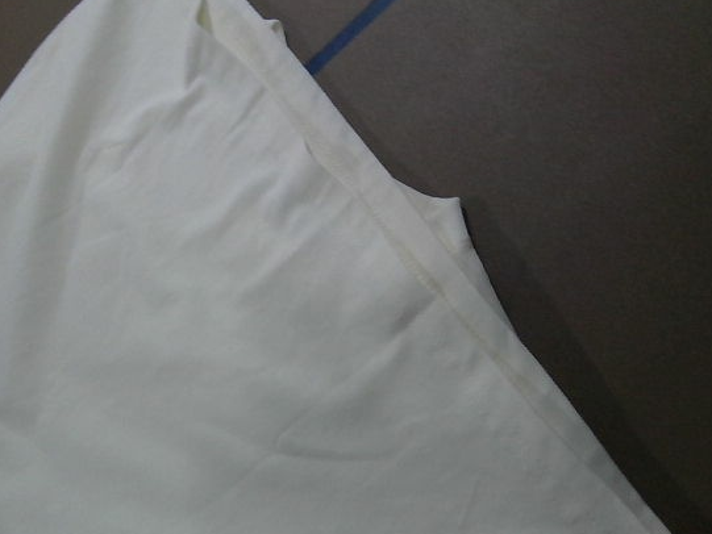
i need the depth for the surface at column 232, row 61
The camera is 36.9 centimetres from the surface at column 232, row 61.

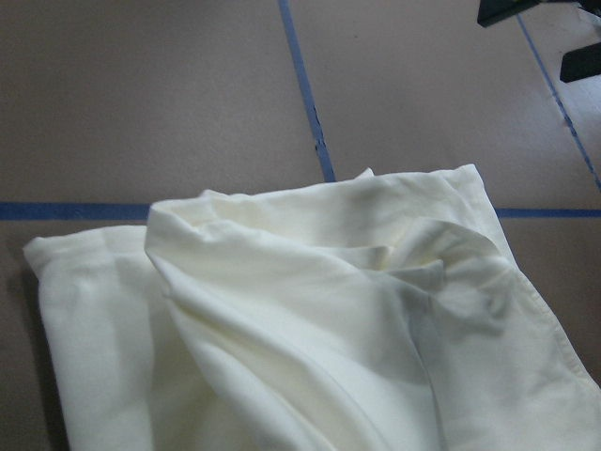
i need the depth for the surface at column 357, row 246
The camera is 28.9 centimetres from the surface at column 357, row 246.

